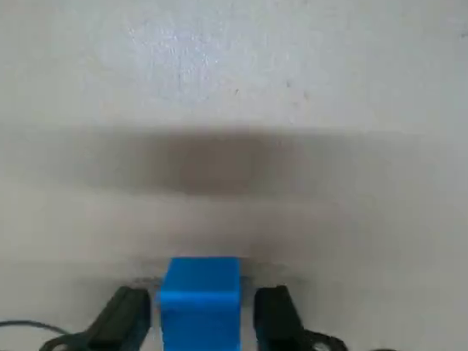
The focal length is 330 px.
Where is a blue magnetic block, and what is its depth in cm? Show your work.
Pixel: (201, 308)
Opposite edges: (160, 309), (240, 309)
Size in pixels = 240 - 160 = 80 px
Physical size: about 3.4 cm
Depth = focal length * physical size / size in pixels = 330 * 3.4 / 80 = 14.0 cm
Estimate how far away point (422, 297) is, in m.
0.173
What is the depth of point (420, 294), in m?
0.173
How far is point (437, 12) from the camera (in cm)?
13.9
